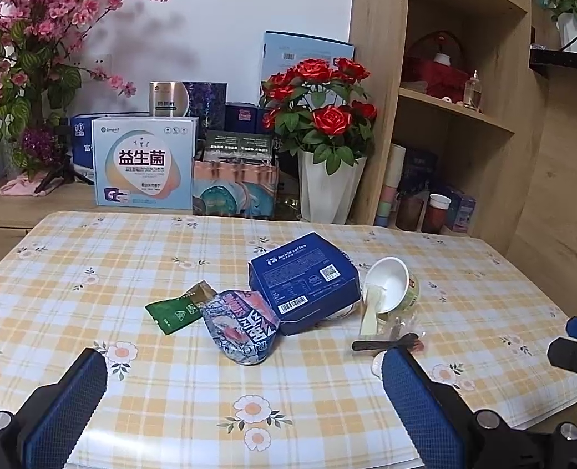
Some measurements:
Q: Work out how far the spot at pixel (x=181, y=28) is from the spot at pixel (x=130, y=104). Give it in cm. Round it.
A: 31 cm
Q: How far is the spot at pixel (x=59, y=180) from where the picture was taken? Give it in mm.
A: 931 mm
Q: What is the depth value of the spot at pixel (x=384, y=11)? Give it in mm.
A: 722 mm
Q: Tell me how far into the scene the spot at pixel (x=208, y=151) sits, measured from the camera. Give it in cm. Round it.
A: 88 cm
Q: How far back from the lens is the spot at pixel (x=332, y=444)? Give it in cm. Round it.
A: 30 cm
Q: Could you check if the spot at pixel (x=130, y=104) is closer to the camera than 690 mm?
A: no
